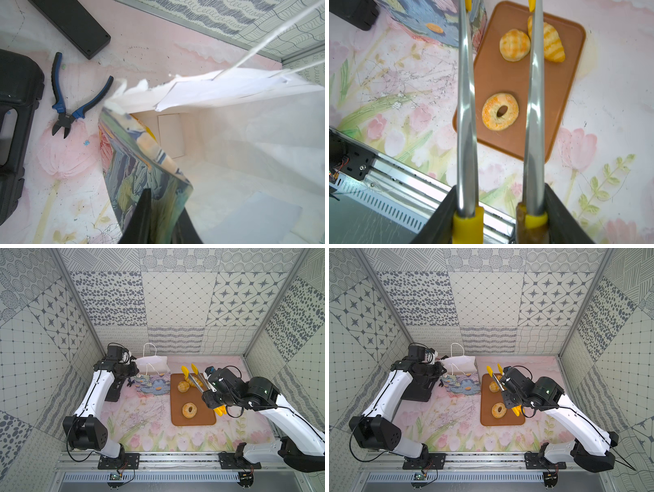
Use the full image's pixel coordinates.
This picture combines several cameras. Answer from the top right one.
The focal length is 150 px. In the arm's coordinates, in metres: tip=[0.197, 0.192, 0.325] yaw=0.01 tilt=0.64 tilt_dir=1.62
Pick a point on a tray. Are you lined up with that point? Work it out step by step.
Tray: pixel (509, 76)
Going straight down, the gripper lands at: (502, 148)
Offset right in the image ≈ 0.016 m
Offset up in the image ≈ 0.183 m
Image right, in the arm's axes = (cos(yaw), sin(yaw)) = (cos(0.01), sin(0.01)) = (1.000, 0.010)
Image up, in the arm's axes = (-sin(yaw), cos(yaw)) = (-0.010, 1.000)
Move = offset right × image right + offset up × image up = 0.016 × (1.000, 0.010) + 0.183 × (-0.010, 1.000) = (0.014, 0.183) m
Goal = tip + move = (0.197, 0.192) + (0.014, 0.183) = (0.211, 0.375) m
Distance to move = √(0.014² + 0.183²) = 0.184 m
Lined up (within 0.02 m)? 0.184 ≥ 0.02, so no
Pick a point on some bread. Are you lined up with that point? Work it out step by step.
Bread: pixel (515, 44)
Going straight down, the gripper lands at: (502, 148)
Offset right in the image ≈ 0.029 m
Offset up in the image ≈ 0.241 m
Image right, in the arm's axes = (cos(yaw), sin(yaw)) = (cos(0.01), sin(0.01)) = (1.000, 0.010)
Image up, in the arm's axes = (-sin(yaw), cos(yaw)) = (-0.010, 1.000)
Move = offset right × image right + offset up × image up = 0.029 × (1.000, 0.010) + 0.241 × (-0.010, 1.000) = (0.027, 0.241) m
Goal = tip + move = (0.197, 0.192) + (0.027, 0.241) = (0.224, 0.433) m
Distance to move = √(0.027² + 0.241²) = 0.243 m
Lined up (within 0.02 m)? 0.243 ≥ 0.02, so no
